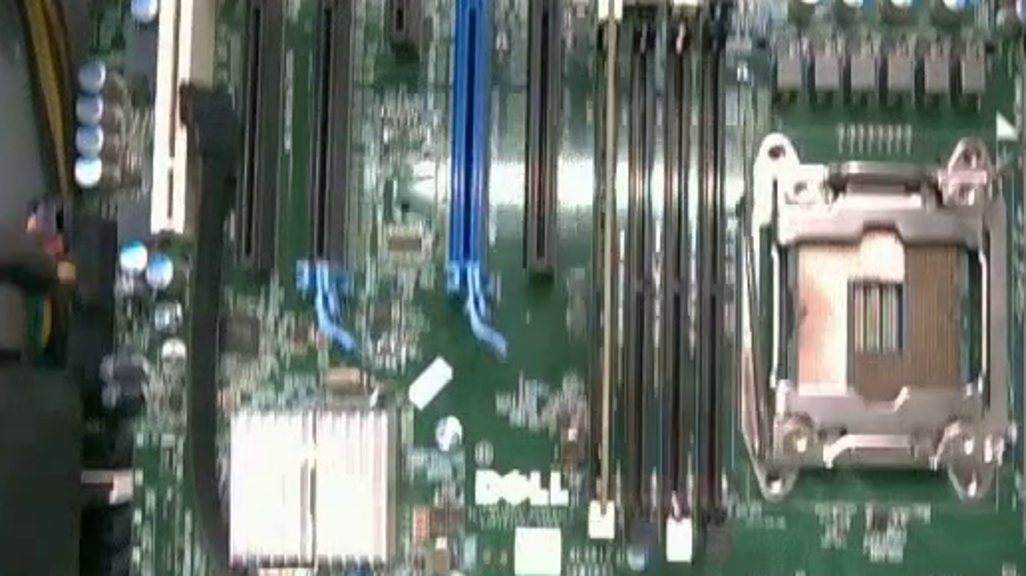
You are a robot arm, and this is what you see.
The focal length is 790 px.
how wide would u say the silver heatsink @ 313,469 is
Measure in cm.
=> 4.6
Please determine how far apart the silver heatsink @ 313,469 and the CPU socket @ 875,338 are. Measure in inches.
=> 6.4
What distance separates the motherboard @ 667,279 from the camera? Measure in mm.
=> 222
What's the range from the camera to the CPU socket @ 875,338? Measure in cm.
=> 22.1
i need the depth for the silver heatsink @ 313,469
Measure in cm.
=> 21.5
